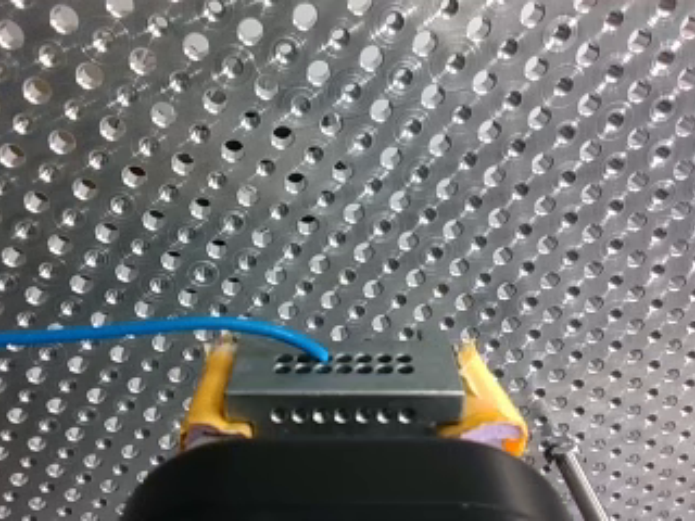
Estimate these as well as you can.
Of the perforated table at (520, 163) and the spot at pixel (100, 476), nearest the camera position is the perforated table at (520, 163).
